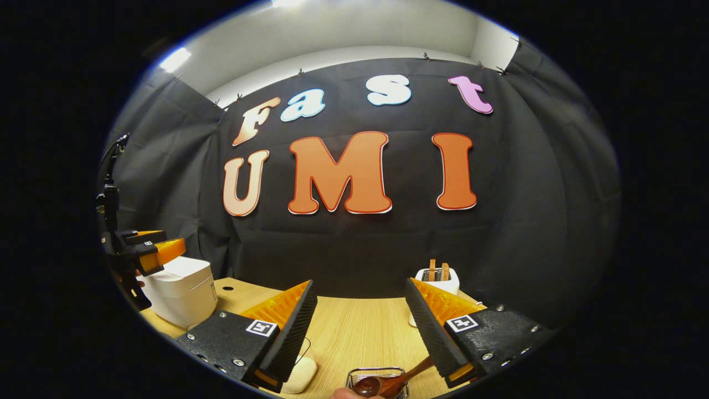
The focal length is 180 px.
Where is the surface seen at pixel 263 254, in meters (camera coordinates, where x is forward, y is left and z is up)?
(0.707, 0.422, -0.260)

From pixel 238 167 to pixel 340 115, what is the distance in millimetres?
587

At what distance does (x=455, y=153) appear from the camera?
583mm

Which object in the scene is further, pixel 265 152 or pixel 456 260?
pixel 265 152

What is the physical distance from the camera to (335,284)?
658mm

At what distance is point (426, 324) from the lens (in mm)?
79

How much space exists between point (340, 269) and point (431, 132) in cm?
71.2

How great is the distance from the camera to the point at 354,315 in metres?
0.51

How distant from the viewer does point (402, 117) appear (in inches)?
24.83

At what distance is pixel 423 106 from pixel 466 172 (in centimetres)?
36.5

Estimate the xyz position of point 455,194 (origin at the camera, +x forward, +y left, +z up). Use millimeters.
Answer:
(583, -368, 39)

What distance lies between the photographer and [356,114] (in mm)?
669

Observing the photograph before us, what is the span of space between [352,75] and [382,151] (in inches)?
22.81

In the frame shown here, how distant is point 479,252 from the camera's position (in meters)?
0.57

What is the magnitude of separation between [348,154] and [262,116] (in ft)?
2.03

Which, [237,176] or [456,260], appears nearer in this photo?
[456,260]

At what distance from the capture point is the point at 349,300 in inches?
25.45

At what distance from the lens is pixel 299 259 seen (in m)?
0.68

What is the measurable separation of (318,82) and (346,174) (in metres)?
0.68

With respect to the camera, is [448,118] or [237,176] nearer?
[448,118]

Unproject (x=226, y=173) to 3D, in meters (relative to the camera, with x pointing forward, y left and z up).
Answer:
(0.770, 0.705, 0.188)
